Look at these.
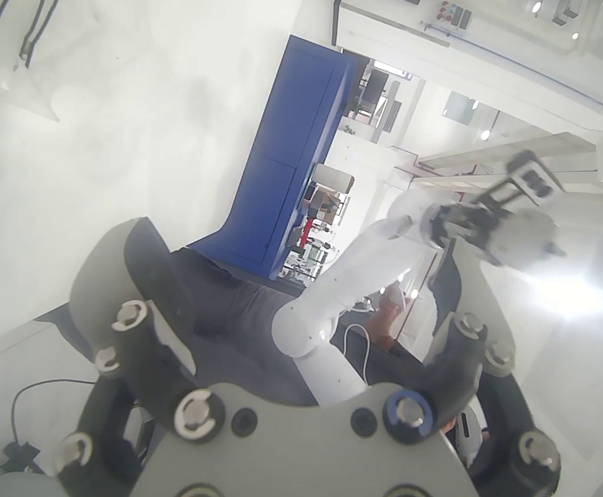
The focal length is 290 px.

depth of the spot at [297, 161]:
0.7 m.
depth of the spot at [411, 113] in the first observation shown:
6.6 m.
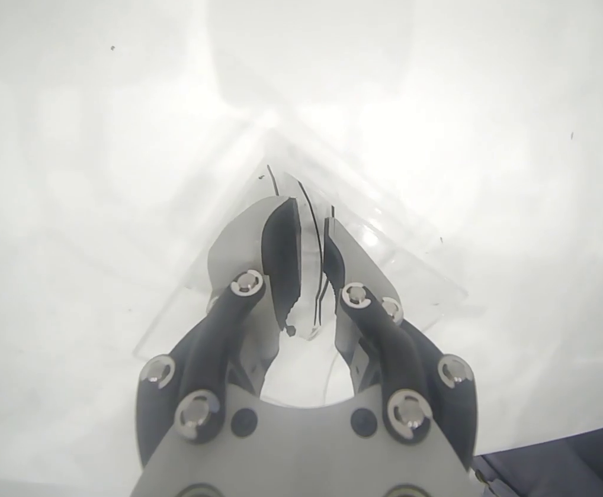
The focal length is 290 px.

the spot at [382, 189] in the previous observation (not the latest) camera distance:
7.5 m.
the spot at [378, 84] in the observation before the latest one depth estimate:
6.2 m.
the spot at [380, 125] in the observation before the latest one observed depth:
6.9 m.
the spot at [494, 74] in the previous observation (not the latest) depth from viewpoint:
4.1 m.
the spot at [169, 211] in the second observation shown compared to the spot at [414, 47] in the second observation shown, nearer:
The spot at [414, 47] in the second observation shown.
